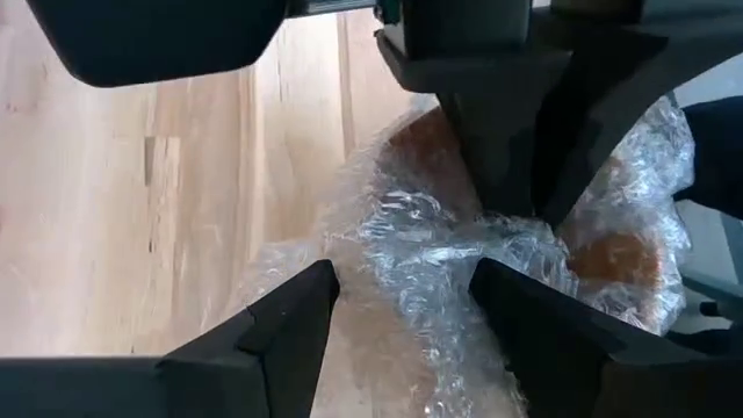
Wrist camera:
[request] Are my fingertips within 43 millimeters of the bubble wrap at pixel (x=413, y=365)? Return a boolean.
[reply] True
